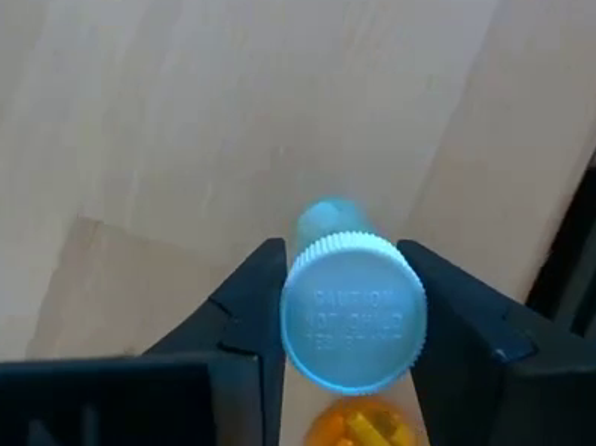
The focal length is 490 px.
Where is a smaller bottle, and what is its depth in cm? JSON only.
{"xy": [331, 219], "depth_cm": 14.1}
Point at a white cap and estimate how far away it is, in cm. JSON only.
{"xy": [356, 315], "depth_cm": 8.1}
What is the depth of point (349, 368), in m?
0.08
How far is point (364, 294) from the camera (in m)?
0.08
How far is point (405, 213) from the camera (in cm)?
15.4
